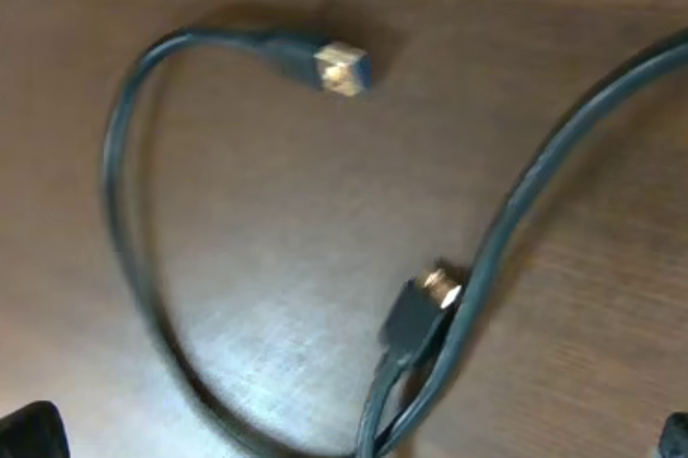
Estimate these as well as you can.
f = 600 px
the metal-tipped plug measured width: 1.4 cm
